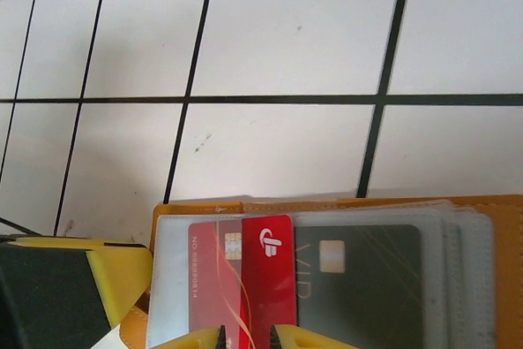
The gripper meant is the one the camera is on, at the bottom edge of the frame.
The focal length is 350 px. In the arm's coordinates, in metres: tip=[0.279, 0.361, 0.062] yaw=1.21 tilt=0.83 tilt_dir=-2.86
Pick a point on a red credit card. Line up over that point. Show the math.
Red credit card: at (254, 265)
Spot straight below the gripper: (307, 325)
Offset right in the picture ≈ -0.020 m
Offset up in the picture ≈ 0.022 m
Picture right, in the arm's axes = (cos(yaw), sin(yaw)) = (cos(1.21), sin(1.21)) = (0.353, 0.936)
Picture up, in the arm's axes = (-sin(yaw), cos(yaw)) = (-0.936, 0.353)
Move = offset right × picture right + offset up × picture up = -0.020 × (0.353, 0.936) + 0.022 × (-0.936, 0.353) = (-0.028, -0.011) m
Target = tip + move = (0.279, 0.361) + (-0.028, -0.011) = (0.251, 0.350) m
Distance to move = √((-0.028)² + (-0.011)²) = 0.030 m
Lined up to begin with (within 0.02 m)? 0.030 ≥ 0.02, so no
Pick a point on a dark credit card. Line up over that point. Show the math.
Dark credit card: at (360, 283)
Spot straight below the gripper: (307, 325)
Offset right in the picture ≈ 0.019 m
Offset up in the picture ≈ 0.015 m
Picture right, in the arm's axes = (cos(yaw), sin(yaw)) = (cos(1.21), sin(1.21)) = (0.353, 0.936)
Picture up, in the arm's axes = (-sin(yaw), cos(yaw)) = (-0.936, 0.353)
Move = offset right × picture right + offset up × picture up = 0.019 × (0.353, 0.936) + 0.015 × (-0.936, 0.353) = (-0.007, 0.023) m
Target = tip + move = (0.279, 0.361) + (-0.007, 0.023) = (0.272, 0.384) m
Distance to move = √((-0.007)² + 0.023²) = 0.024 m
Lined up to begin with (within 0.02 m)? 0.024 ≥ 0.02, so no
